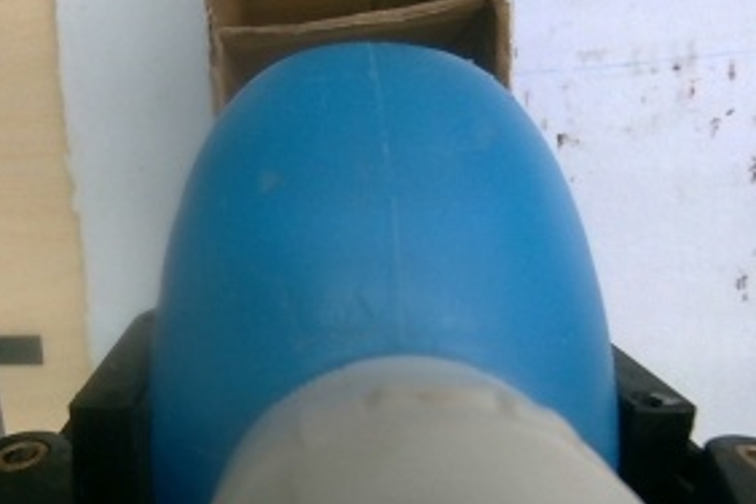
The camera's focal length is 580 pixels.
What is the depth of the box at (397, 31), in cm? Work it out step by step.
Actual span ≈ 9.7 cm
Opposite edges: (213, 45), (507, 24)
Span in pixels = √((507 − 213)² + (45 − 24)²) = 295 px
Depth = focal length × actual span ÷ span in pixels = 580 × 9.7 ÷ 295 = 19.1 cm
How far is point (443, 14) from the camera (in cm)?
19.4
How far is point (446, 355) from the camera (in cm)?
7.6
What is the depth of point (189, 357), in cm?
8.4
